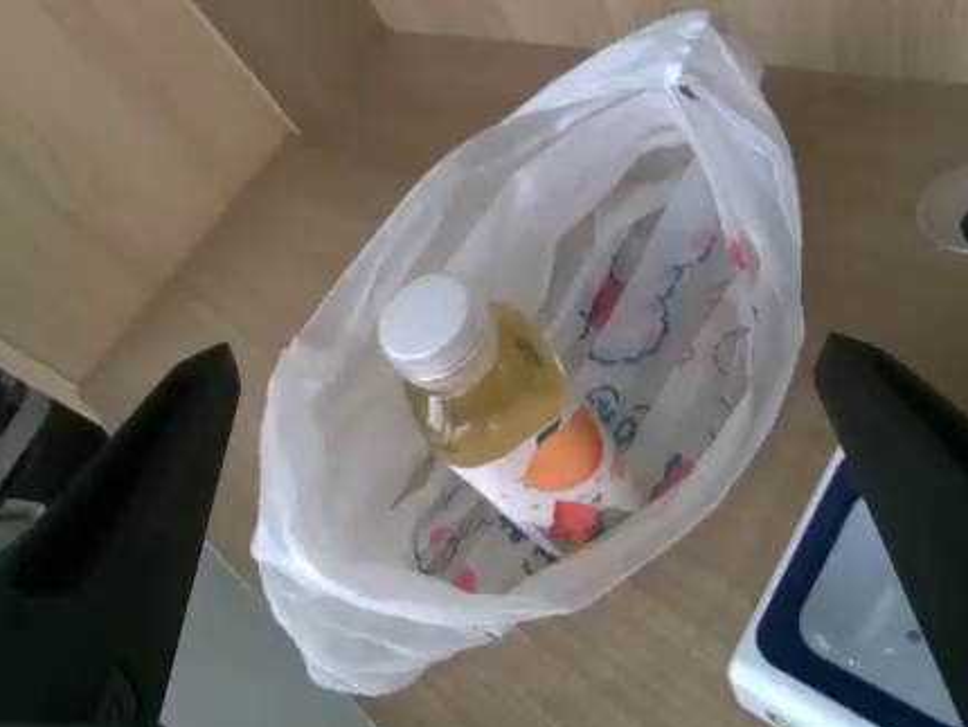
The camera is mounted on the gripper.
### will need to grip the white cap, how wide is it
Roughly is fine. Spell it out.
Thirty-six millimetres

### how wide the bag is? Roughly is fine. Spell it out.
Three hundred three millimetres

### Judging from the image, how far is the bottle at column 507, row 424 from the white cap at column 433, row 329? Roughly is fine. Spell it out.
Forty-six millimetres

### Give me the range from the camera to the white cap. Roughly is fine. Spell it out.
Two hundred forty-eight millimetres

